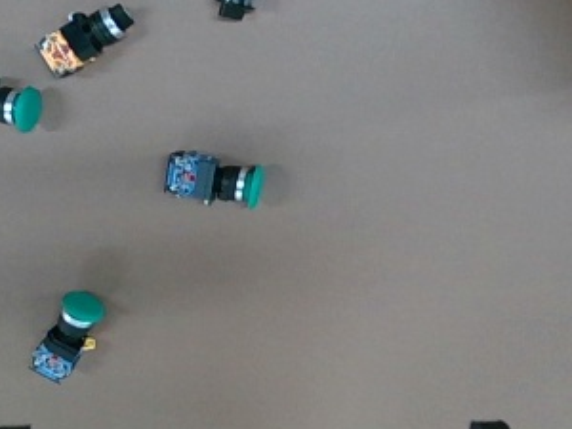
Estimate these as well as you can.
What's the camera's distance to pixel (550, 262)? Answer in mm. approximately 651 mm
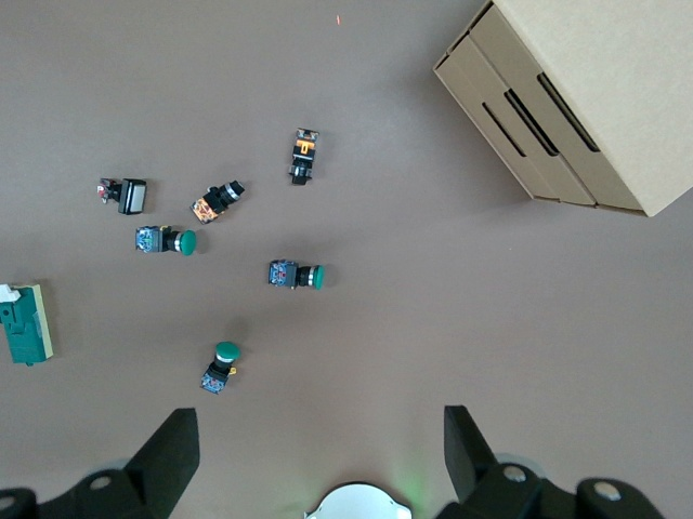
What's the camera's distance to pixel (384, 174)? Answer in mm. approximately 617 mm
